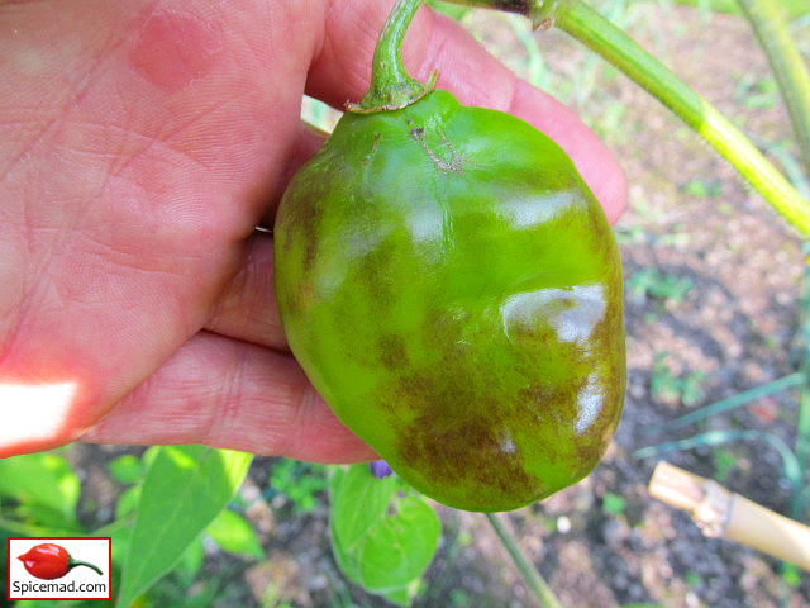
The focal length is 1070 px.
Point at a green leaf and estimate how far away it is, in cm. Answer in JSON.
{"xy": [381, 532], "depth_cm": 29.7}
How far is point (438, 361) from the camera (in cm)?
23.5
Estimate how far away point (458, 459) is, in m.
0.239
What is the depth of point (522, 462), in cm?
23.8
